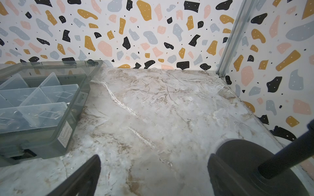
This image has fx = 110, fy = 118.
(1) How much more forward travel do the fingers need to be level with the containers at 34,98?
Solution: Close to 136 mm.
(2) Can you see if the containers at 34,98 is left of the fingertips? Write 1 for yes and 0 for no.
Solution: 1
